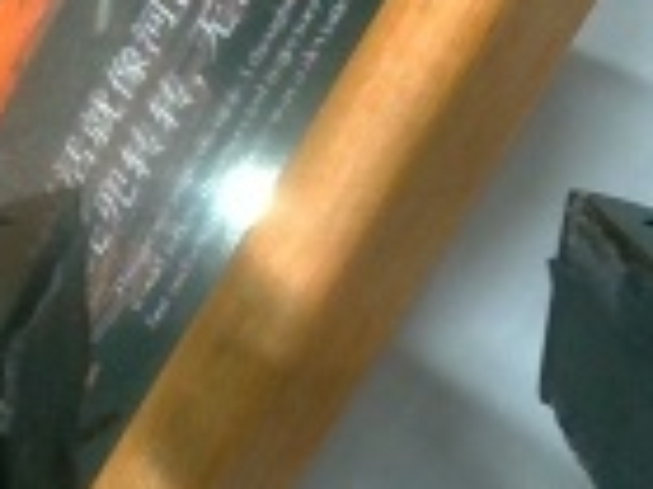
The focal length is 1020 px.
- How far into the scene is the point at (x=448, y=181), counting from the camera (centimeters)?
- The point at (x=448, y=181) sits about 12 cm away.
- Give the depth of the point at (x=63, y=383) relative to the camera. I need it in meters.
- Close to 0.09 m.
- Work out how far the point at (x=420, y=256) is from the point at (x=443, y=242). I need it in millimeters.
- The distance is about 4 mm.
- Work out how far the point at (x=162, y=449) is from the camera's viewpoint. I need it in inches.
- 4 in, roughly.
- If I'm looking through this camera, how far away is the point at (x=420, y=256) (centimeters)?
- About 12 cm from the camera.
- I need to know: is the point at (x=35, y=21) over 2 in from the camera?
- yes
